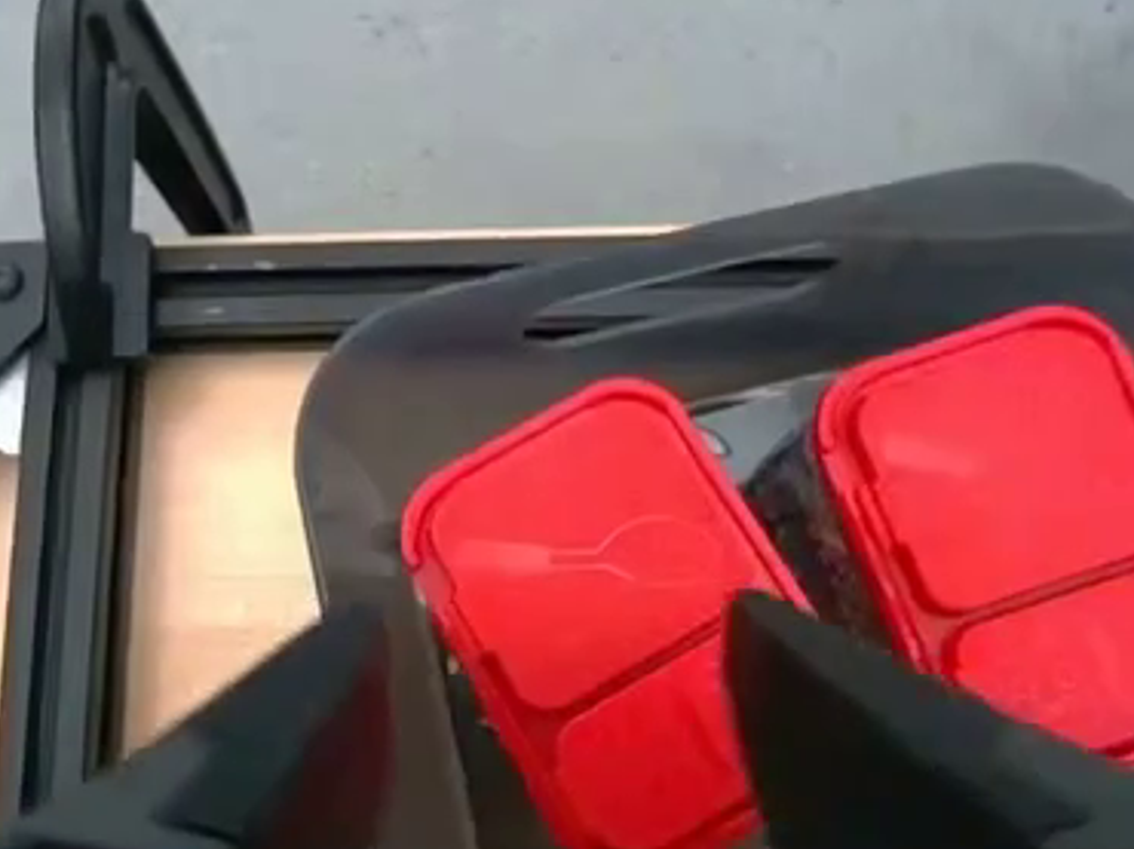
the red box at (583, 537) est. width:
4 cm.
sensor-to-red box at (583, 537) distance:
14 cm.
